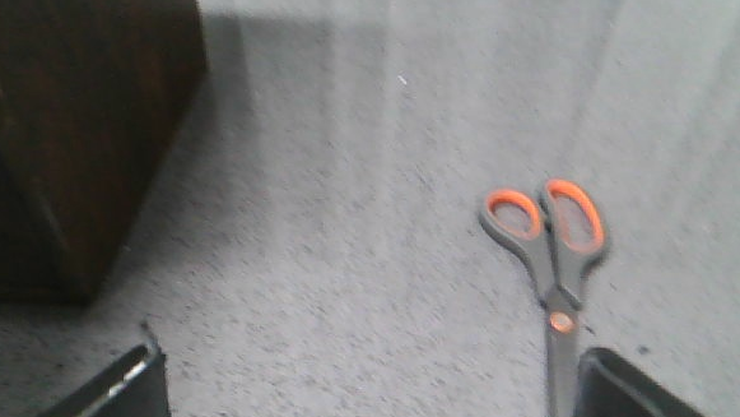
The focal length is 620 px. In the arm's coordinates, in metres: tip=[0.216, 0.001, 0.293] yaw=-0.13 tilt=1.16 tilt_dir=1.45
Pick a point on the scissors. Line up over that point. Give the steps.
Scissors: pixel (558, 260)
Spot straight below the gripper: below the picture
Offset right in the picture ≈ 0.103 m
Offset up in the picture ≈ 0.184 m
Picture right, in the arm's axes = (cos(yaw), sin(yaw)) = (cos(-0.13), sin(-0.13)) = (0.992, -0.130)
Picture up, in the arm's axes = (-sin(yaw), cos(yaw)) = (0.130, 0.992)
Move = offset right · picture right + offset up · picture up = 0.103 · (0.992, -0.130) + 0.184 · (0.130, 0.992) = (0.126, 0.169) m
Target = tip + move = (0.216, 0.001) + (0.126, 0.169) = (0.342, 0.170) m
Distance to move = √(0.126² + 0.169²) = 0.211 m
Lined up before the move (within 0.02 m)? 0.211 ≥ 0.02, so no
